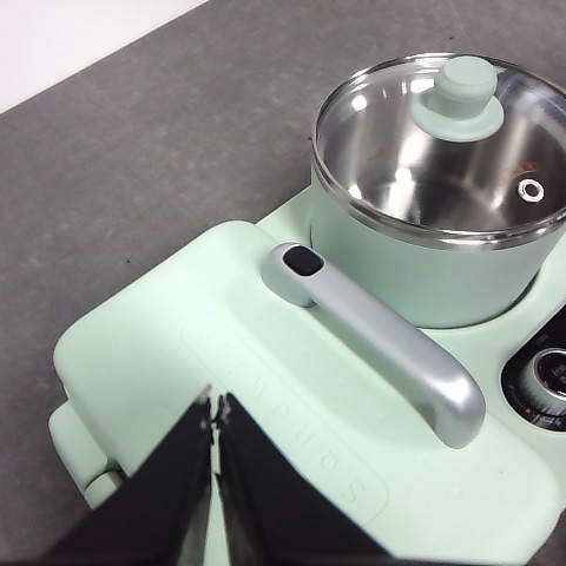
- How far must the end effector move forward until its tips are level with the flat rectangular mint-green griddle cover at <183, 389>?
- 0.159 meters.
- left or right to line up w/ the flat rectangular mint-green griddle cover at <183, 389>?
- Left, that's it.
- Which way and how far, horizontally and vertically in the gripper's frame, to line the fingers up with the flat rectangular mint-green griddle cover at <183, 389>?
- Move 0.019 meters left and 0.092 meters down.
